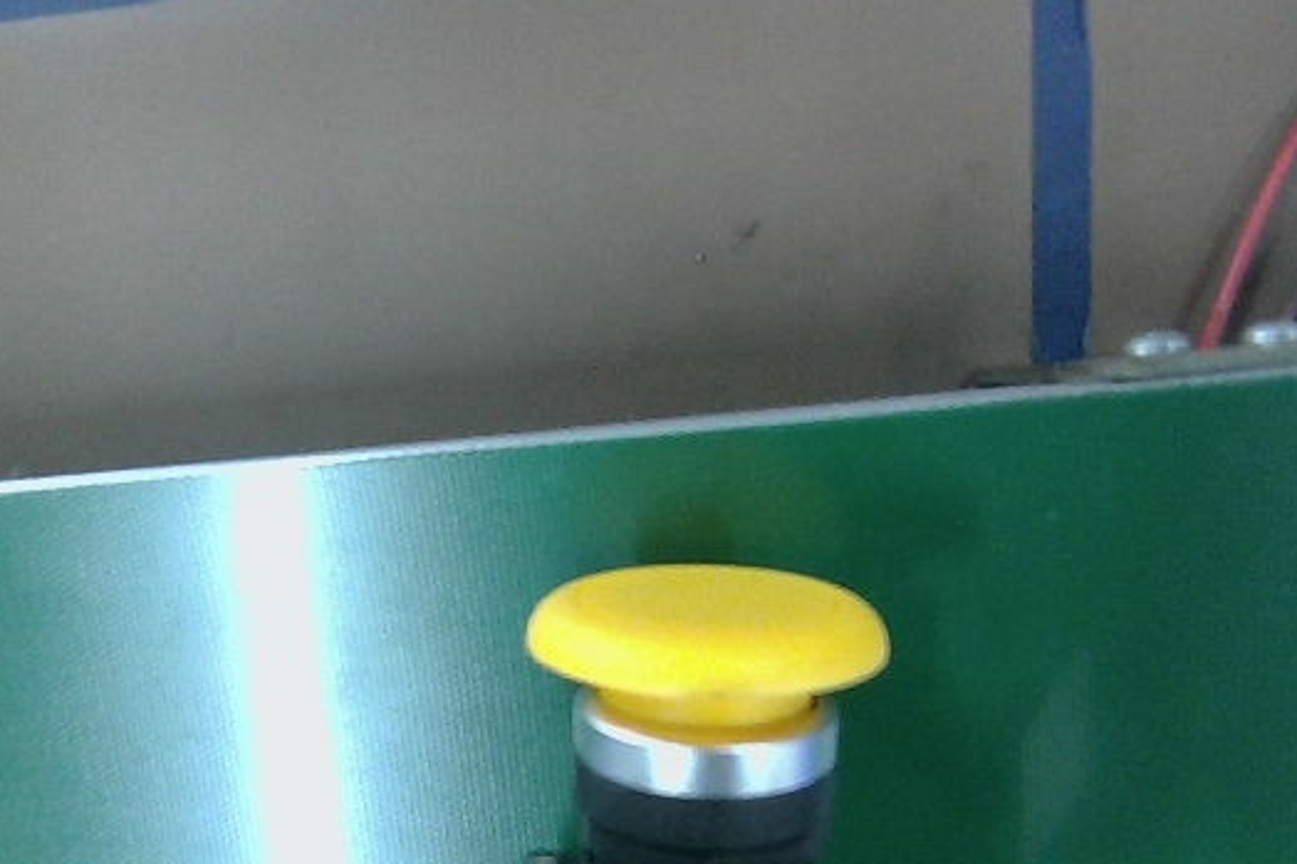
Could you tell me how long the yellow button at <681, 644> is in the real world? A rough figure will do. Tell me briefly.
The length of the yellow button at <681, 644> is about 4 cm.

